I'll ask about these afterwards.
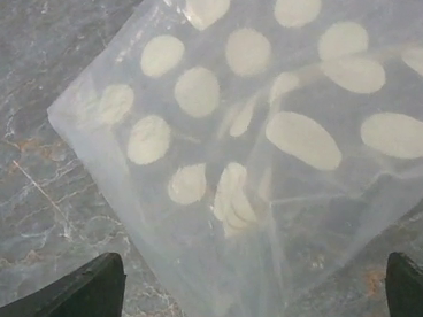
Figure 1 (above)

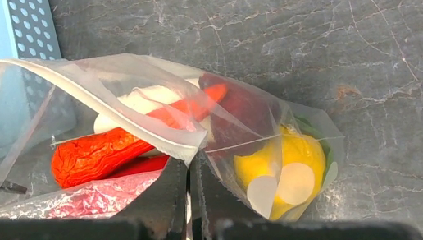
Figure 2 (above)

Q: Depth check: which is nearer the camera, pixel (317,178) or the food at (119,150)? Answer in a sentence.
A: From the camera's viewpoint, the closer of pixel (317,178) and the food at (119,150) is the food at (119,150).
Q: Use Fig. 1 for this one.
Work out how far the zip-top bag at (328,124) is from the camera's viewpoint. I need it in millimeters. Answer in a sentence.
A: The scene depth at the zip-top bag at (328,124) is 274 mm.
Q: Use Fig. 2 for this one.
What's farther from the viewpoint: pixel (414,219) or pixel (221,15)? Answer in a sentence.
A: Between pixel (414,219) and pixel (221,15), the more distant from the lens is pixel (221,15).
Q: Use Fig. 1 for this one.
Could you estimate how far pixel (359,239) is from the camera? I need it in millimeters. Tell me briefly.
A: Along the camera's viewing axis, pixel (359,239) is 242 mm out.
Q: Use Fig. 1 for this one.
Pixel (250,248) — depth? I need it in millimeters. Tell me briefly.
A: Pixel (250,248) lies at roughly 264 mm from the camera.
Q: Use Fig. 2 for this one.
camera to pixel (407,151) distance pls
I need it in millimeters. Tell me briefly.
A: Pixel (407,151) sits 296 mm from the camera.
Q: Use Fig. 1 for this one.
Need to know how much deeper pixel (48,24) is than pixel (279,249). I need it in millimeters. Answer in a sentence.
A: How much farther pixel (48,24) is than pixel (279,249) from the camera: 146 mm.
